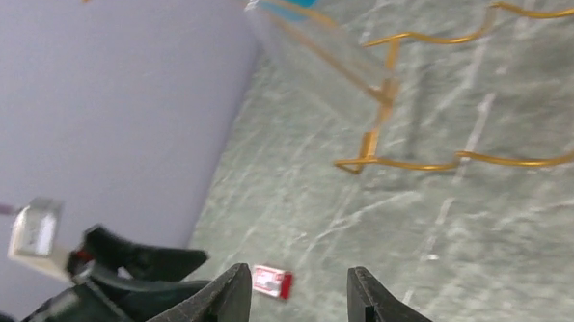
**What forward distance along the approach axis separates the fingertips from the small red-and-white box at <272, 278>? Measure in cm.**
23 cm

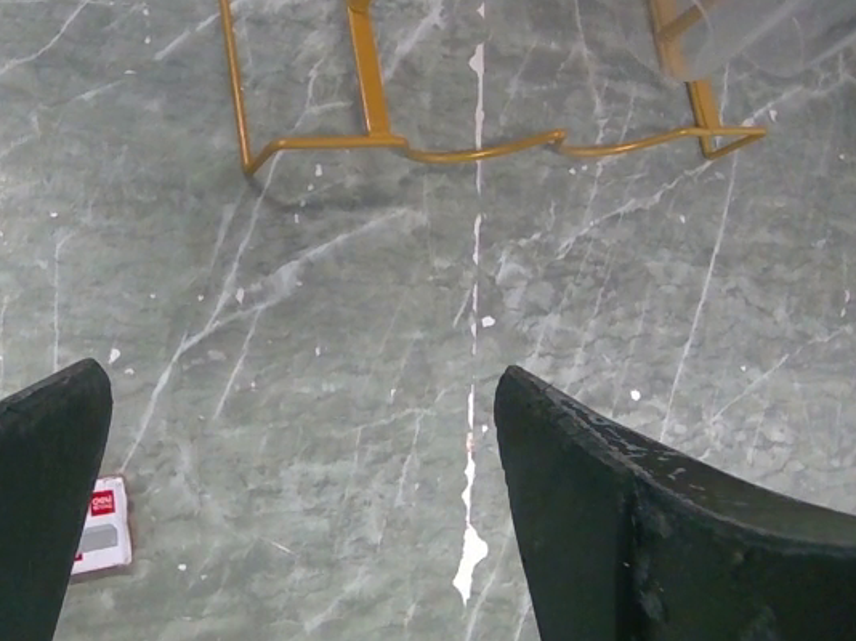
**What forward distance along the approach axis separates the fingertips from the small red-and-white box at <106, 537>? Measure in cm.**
2 cm

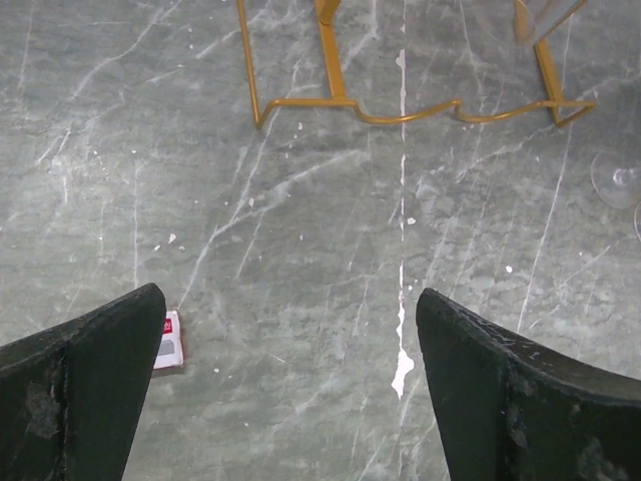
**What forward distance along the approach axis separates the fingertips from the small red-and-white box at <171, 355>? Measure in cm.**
4 cm

